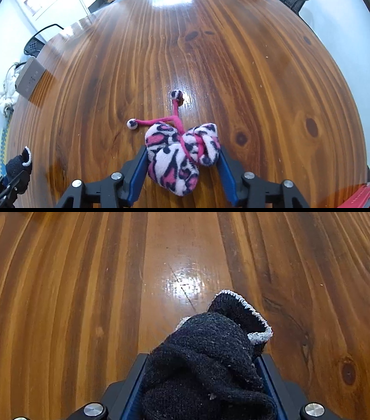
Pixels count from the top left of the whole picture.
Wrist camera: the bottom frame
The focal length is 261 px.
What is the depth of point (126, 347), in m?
0.161
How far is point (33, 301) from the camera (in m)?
0.164
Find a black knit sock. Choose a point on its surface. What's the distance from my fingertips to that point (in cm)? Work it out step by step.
Where the fingertips would meet: pixel (204, 360), depth: about 13.1 cm
Black knit sock: pixel (207, 388), depth: about 8.3 cm
Ahead = object depth - fingertip depth = 8.3 - 13.1 = -4.8 cm
Right of the fingertips: about 0.1 cm
Down from the fingertips: about -0.2 cm
Straight-line distance = sqrt(ahead^2 + right^2 + down^2) = sqrt((-4.8)^2 + 0.1^2 + (-0.2)^2) = 4.8 cm
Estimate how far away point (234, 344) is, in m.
0.098
